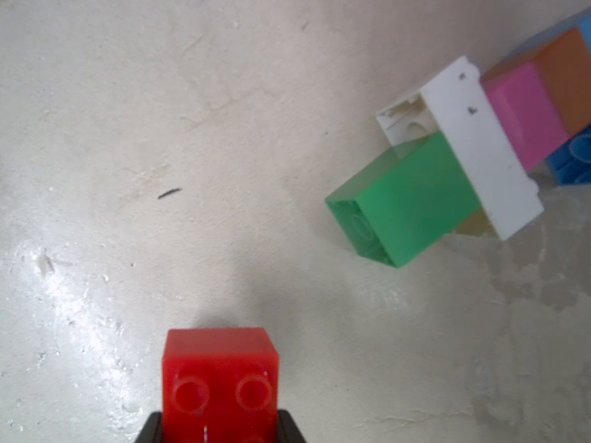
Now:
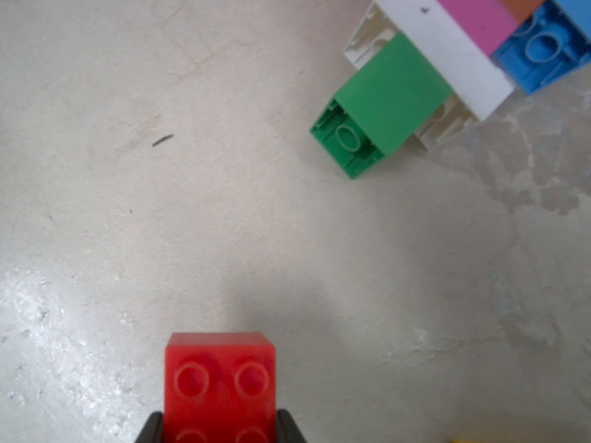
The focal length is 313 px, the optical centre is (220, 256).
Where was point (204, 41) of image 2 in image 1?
[225, 83]
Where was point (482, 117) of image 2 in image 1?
[503, 237]
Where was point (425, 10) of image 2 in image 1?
[472, 111]
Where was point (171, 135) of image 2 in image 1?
[178, 189]
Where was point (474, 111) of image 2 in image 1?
[497, 229]
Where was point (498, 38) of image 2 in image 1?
[543, 151]
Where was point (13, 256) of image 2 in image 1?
[10, 297]
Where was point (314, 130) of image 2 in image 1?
[329, 201]
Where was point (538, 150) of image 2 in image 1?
[553, 244]
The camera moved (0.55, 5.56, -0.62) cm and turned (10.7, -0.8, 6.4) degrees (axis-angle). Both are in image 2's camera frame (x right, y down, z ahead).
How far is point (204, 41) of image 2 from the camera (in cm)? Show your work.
Same point in image 1: (225, 83)
Lens distortion: small, but non-square pixels can throw off triangulation
Depth by eye ≈ 15.6 cm
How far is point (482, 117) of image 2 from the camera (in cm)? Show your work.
Same point in image 1: (503, 237)
Lens distortion: small, but non-square pixels can throw off triangulation
Depth by eye ≈ 12.5 cm
